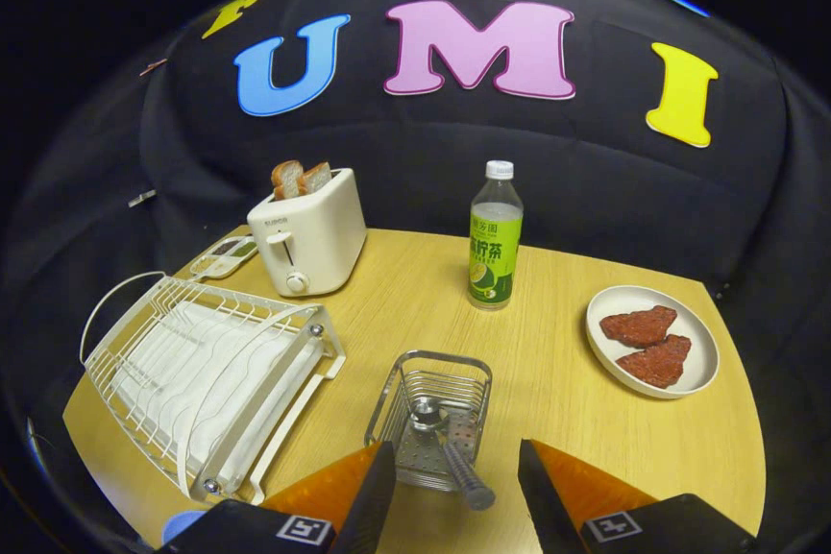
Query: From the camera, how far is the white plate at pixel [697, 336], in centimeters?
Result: 34.1 cm
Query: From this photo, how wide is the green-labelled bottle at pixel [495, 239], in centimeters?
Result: 5.6 cm
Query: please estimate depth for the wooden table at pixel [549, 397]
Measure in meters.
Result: 0.297 m
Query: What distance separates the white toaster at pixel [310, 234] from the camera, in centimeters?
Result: 35.4 cm
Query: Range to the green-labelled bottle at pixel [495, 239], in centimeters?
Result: 33.0 cm
